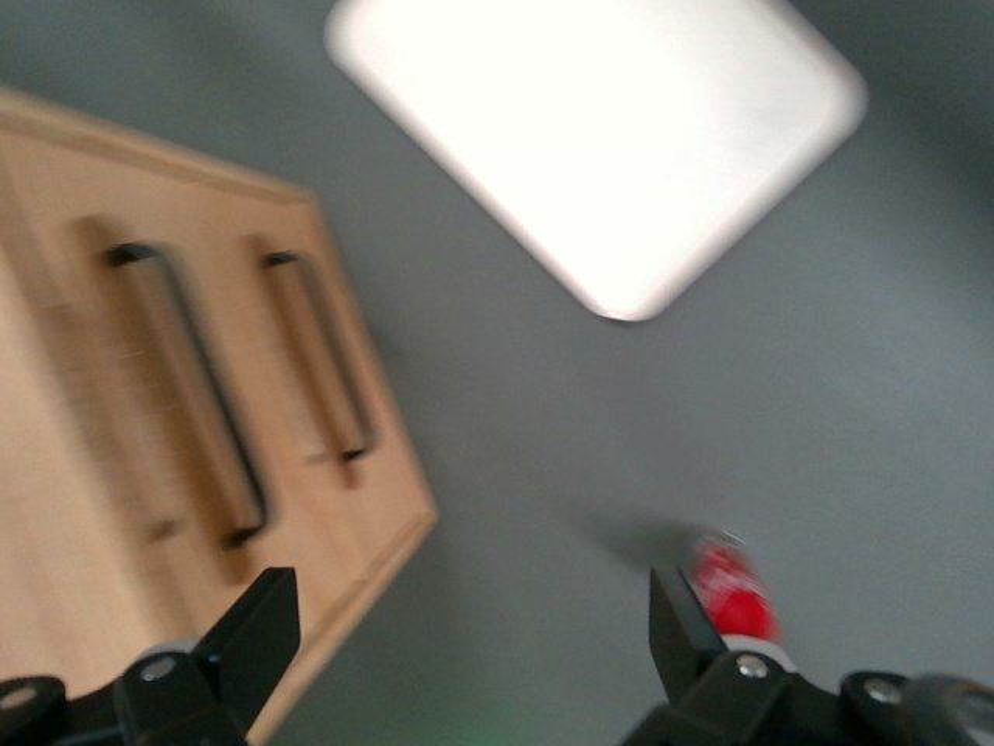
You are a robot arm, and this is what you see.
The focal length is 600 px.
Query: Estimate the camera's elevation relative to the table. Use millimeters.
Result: It's 552 millimetres up.
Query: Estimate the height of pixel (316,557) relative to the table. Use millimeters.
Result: It's 204 millimetres up.
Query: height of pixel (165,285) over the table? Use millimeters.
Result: It's 264 millimetres up.
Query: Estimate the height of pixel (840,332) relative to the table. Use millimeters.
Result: Its height is 0 millimetres.
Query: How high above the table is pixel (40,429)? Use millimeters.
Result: Its height is 342 millimetres.
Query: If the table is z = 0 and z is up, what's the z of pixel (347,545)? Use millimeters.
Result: It's 164 millimetres up.
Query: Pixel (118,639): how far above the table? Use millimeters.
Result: Its height is 349 millimetres.
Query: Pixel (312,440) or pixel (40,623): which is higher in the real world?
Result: Pixel (40,623) is higher.
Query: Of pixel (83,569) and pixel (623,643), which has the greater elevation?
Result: It's pixel (83,569).
